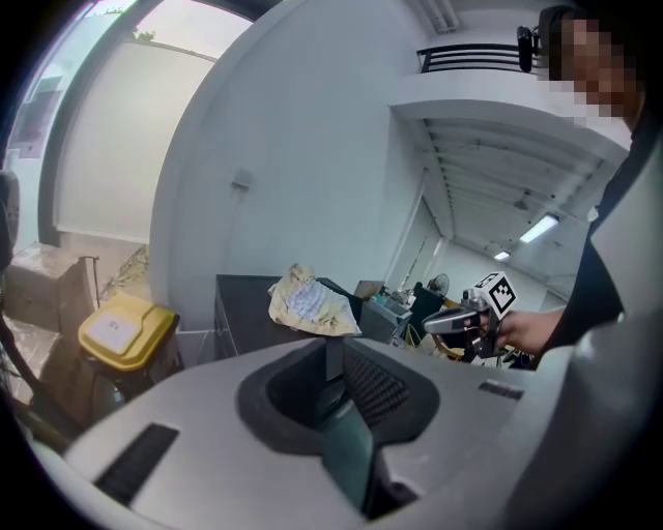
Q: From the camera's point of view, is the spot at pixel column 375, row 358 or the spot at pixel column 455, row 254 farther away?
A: the spot at pixel column 455, row 254
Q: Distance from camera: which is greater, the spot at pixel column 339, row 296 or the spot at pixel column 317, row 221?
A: the spot at pixel column 317, row 221
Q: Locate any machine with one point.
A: column 241, row 310
